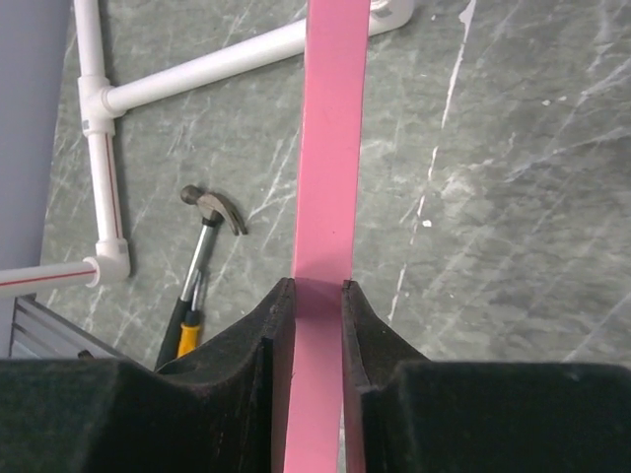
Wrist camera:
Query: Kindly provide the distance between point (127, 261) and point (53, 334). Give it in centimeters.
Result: About 19 centimeters apart.
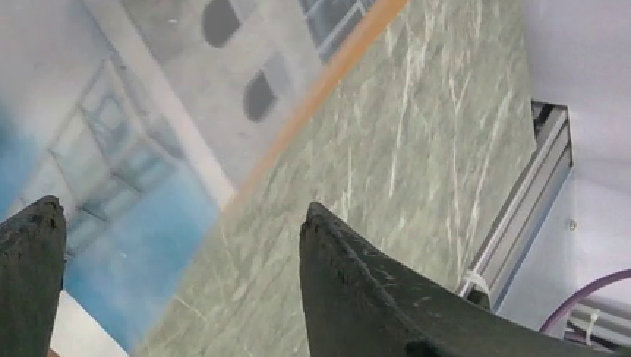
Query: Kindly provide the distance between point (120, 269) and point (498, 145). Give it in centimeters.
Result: About 34 centimeters apart.
